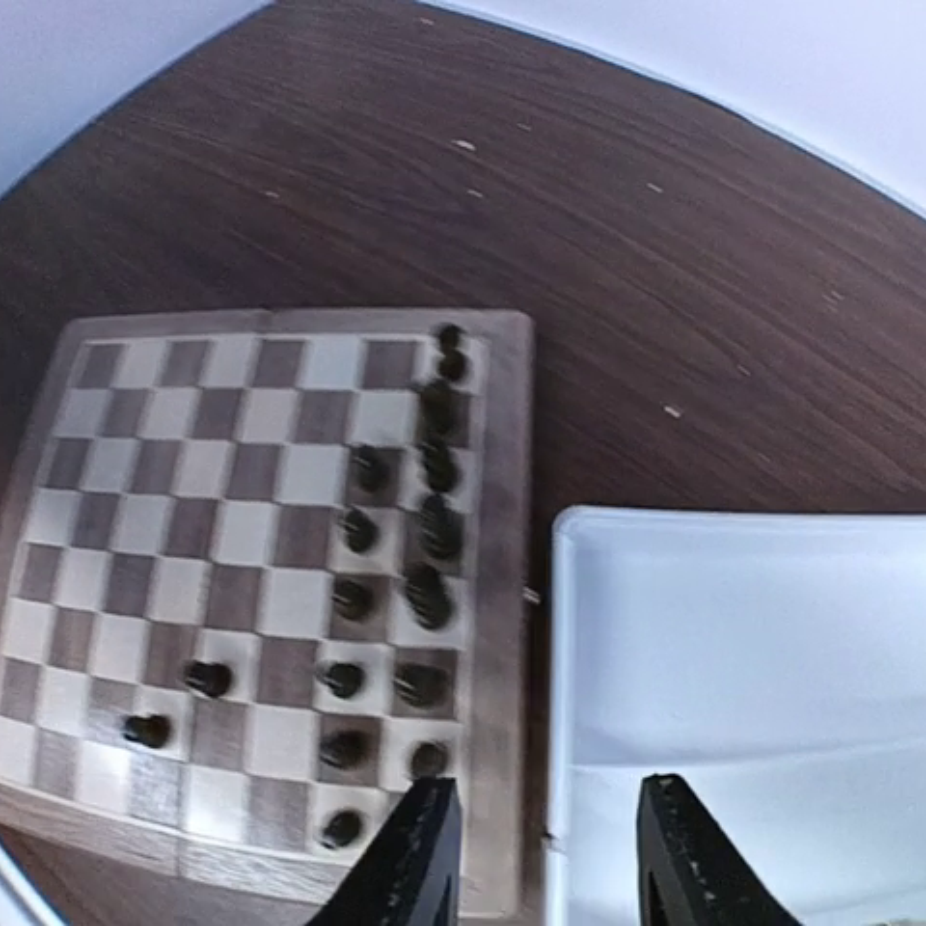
would 22 centimeters of forward travel leave the gripper short of the dark pawn @ 209,680
(Y/N)
Answer: N
How close are the fingertips to the white two-compartment tray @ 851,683, distance-wise in cm?
Answer: Right now, the white two-compartment tray is 24.8 centimeters from the gripper tips.
What is the projected distance from the fingertips to the chessboard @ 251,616 along the approach direction in cm?
Answer: The approach-axis offset between the TCP and the chessboard is 15.0 centimeters.
